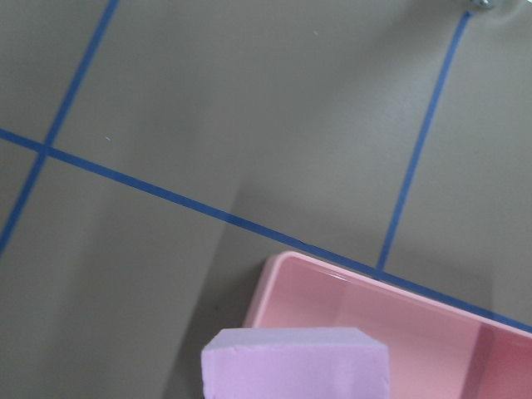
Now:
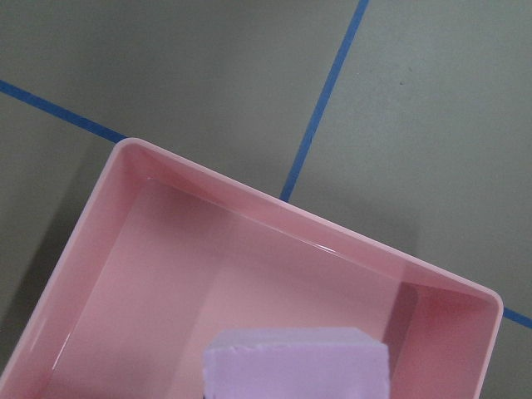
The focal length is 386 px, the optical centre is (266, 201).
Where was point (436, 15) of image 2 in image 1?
[503, 86]
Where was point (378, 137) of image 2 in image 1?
[457, 202]
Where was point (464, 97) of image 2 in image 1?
[529, 159]
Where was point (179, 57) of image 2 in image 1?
[288, 149]
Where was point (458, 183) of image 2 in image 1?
[526, 236]
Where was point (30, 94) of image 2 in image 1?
[171, 192]
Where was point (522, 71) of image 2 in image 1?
out of view
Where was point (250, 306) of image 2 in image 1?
hidden
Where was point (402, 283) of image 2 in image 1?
[482, 327]
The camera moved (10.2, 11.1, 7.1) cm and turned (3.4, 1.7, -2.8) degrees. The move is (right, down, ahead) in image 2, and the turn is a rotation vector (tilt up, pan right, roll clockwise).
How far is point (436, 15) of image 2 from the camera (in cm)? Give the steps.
Match in image 1: (503, 86)
Lens distortion: small
Corrected for the turn = (503, 86) rotated by (-3.4, -1.7, 2.8) degrees = (489, 123)
Shift in y = 123 − 15 = 108 px
Pixels from centre = 123 − 201 = -78 px
Depth = (focal length × move down − pixels from centre × move ahead) ÷ shift = (386 × 11.1 − (-78) × 7.1) ÷ 108 = (4284.6 − (-553.8)) ÷ 108 = 4838.4 ÷ 108 = 44.8 cm
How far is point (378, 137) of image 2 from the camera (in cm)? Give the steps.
Match in image 1: (457, 202)
Lens distortion: small
Corrected for the turn = (457, 202) rotated by (-3.4, -1.7, 2.8) degrees = (443, 234)
Shift in y = 234 − 137 = 97 px
Pixels from centre = 234 − 201 = 33 px
Depth = (focal length × move down − pixels from centre × move ahead) ÷ shift = (386 × 11.1 − 33 × 7.1) ÷ 97 = (4284.6 − 234.3) ÷ 97 = 4050.3 ÷ 97 = 41.8 cm
